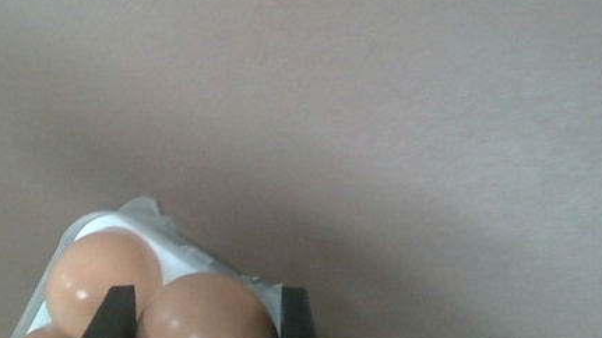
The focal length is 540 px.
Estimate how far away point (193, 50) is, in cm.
26.1
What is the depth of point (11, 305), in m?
0.272
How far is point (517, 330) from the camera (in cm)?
20.6
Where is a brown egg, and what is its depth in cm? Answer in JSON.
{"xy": [108, 257], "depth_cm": 20.6}
